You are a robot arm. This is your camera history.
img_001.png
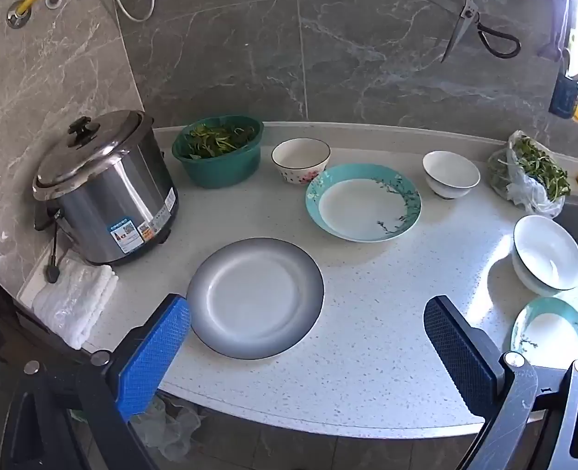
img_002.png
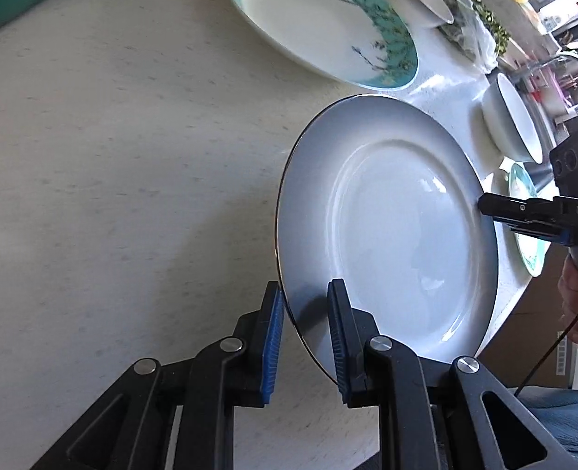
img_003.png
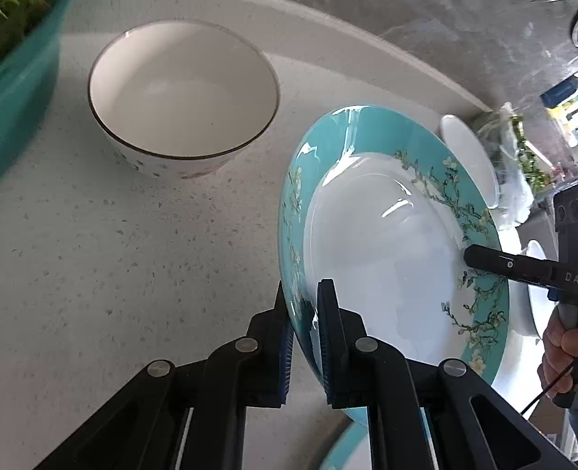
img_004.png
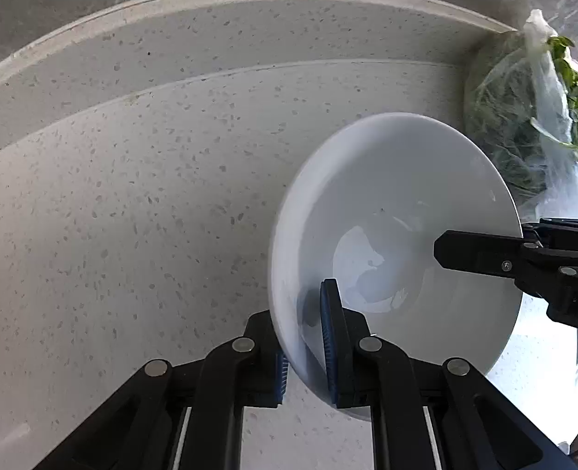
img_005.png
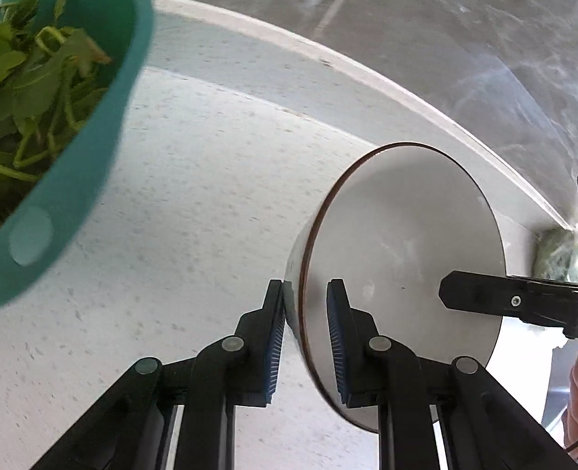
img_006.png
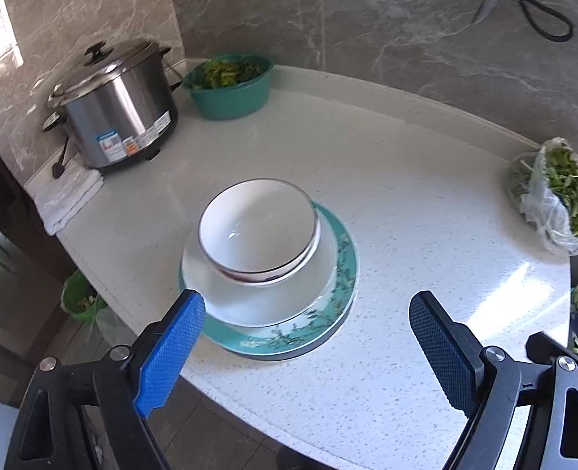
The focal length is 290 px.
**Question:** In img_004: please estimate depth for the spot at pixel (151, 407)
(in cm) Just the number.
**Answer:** 5

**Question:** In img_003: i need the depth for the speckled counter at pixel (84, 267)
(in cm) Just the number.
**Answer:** 11

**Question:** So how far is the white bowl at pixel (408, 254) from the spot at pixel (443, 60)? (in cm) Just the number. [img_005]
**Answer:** 10

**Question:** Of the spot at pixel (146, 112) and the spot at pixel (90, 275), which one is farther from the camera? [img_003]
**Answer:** spot at pixel (146, 112)

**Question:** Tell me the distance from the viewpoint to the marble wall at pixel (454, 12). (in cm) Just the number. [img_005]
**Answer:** 8

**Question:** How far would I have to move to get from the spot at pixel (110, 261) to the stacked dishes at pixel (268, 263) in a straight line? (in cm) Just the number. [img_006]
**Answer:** 31

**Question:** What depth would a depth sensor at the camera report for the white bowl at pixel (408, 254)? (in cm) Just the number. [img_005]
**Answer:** 14

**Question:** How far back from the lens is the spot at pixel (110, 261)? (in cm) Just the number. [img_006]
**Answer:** 40

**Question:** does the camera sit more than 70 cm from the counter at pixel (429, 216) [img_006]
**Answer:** no

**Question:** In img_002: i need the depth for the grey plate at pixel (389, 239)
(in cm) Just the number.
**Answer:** 16

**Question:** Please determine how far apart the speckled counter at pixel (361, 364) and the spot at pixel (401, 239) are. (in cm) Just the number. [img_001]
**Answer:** 22

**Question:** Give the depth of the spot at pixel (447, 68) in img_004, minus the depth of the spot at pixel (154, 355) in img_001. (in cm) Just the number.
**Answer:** 11

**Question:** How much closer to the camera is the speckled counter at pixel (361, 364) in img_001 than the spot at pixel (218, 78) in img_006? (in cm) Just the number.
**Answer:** 21

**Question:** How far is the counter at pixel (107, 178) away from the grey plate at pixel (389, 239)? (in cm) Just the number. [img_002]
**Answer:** 17

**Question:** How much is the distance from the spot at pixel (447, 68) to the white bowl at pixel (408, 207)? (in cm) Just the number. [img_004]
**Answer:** 17

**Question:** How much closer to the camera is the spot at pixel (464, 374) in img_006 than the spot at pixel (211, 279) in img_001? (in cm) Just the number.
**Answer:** 37

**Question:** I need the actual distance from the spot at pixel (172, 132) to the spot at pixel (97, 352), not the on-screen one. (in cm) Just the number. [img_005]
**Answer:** 12

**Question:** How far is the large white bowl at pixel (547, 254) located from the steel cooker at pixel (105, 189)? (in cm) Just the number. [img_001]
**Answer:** 77

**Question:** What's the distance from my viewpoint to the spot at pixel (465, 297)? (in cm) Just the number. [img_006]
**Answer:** 31

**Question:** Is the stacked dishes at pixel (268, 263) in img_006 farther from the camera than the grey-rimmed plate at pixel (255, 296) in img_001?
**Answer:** no

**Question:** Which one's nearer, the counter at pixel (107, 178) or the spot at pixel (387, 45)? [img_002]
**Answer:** counter at pixel (107, 178)

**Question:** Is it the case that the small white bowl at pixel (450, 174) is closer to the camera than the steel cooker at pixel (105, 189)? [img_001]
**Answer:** no

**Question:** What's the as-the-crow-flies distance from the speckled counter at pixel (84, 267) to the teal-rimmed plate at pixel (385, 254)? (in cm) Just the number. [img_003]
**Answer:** 15

